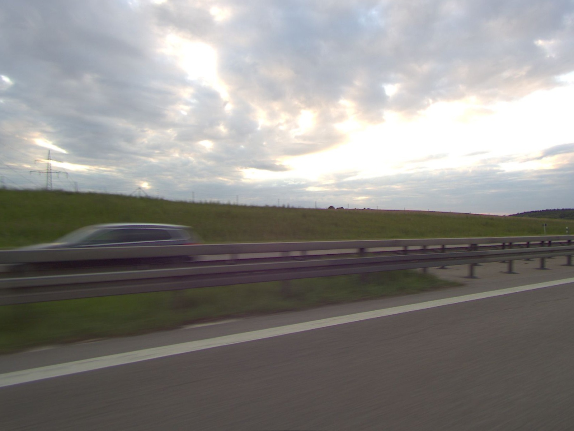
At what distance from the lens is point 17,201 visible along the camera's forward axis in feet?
78.9

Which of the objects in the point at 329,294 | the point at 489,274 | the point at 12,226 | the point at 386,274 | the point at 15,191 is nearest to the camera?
the point at 329,294

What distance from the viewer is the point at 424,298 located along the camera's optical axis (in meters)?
6.83

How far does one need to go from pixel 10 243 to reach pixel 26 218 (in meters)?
4.50

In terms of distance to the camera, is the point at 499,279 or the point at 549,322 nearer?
the point at 549,322

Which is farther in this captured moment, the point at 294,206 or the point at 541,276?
the point at 294,206

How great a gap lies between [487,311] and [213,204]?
3114 centimetres

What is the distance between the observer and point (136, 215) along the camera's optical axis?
85.0 feet

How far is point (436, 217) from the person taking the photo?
164ft

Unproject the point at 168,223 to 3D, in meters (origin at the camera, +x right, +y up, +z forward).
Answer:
(-8.22, -0.54, 24.65)

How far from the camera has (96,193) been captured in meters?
30.5

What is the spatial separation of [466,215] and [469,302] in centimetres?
5689

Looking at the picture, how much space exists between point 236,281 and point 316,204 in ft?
120

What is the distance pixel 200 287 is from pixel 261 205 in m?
33.4

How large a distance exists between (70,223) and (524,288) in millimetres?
23801

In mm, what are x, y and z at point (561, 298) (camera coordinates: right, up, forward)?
(5483, -1591, 6969)

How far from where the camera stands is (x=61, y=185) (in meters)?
29.8

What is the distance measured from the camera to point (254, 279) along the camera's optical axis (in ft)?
19.8

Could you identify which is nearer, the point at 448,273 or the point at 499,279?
the point at 499,279

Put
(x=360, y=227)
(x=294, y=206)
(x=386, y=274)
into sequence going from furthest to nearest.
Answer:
1. (x=294, y=206)
2. (x=360, y=227)
3. (x=386, y=274)

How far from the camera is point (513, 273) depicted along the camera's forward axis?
10526 mm

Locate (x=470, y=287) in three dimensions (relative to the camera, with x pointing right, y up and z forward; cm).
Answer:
(422, -158, 805)

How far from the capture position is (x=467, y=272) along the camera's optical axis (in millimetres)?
11159
